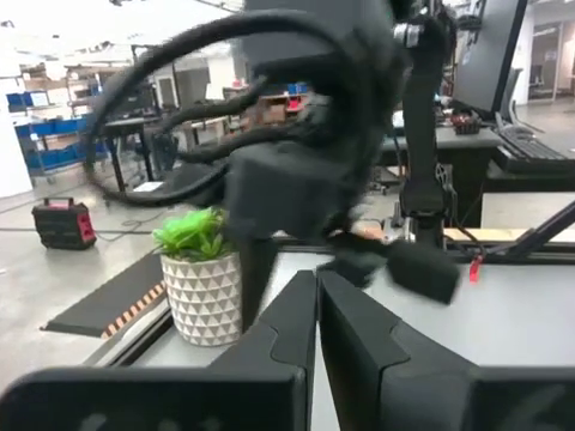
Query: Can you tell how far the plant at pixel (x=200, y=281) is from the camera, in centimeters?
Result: 48.7 centimeters.
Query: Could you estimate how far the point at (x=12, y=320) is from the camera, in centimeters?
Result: 234.0 centimeters.
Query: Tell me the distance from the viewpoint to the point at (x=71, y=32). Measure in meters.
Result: 4.782 meters.
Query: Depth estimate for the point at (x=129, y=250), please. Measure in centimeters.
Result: 319.9 centimeters.
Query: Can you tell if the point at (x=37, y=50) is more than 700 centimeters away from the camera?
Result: No.
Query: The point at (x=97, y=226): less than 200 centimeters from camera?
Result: No.
